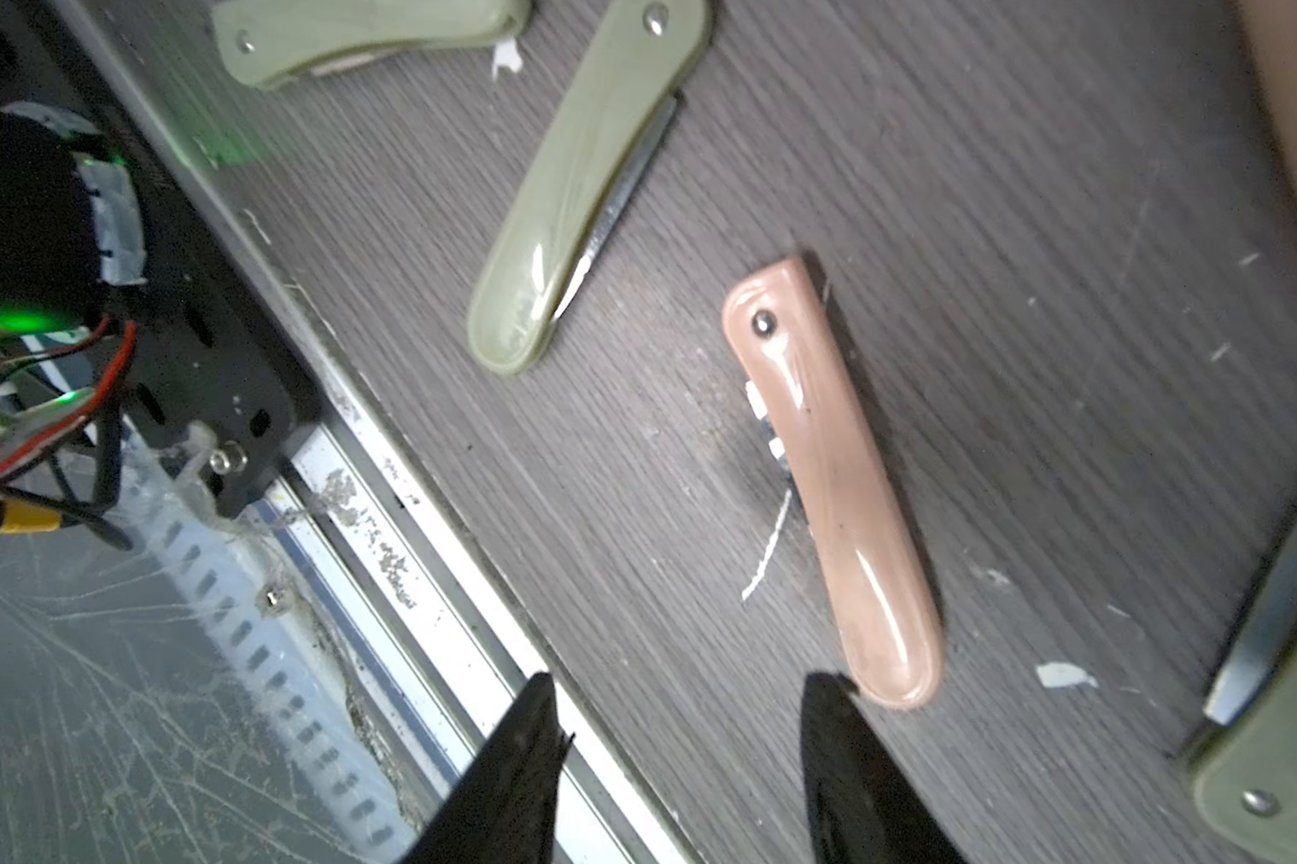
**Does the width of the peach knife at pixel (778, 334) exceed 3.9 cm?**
no

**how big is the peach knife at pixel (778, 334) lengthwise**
10.0 cm

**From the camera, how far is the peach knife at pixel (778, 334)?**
13.1 cm

